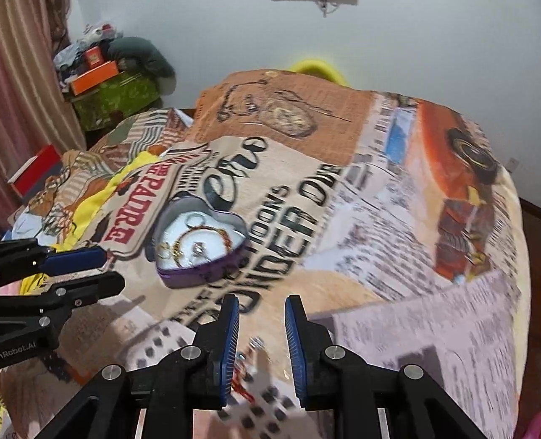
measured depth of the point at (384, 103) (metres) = 0.60
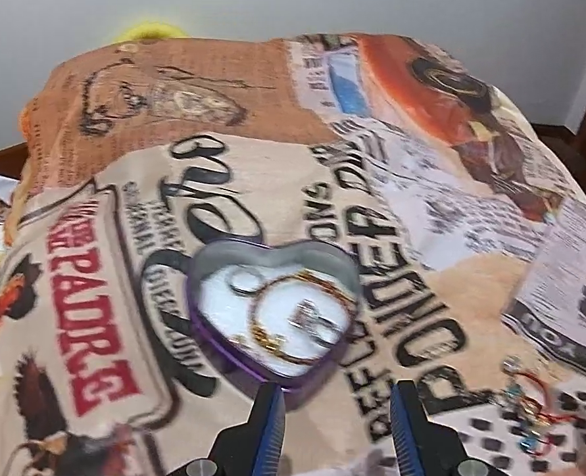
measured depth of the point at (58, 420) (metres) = 0.17
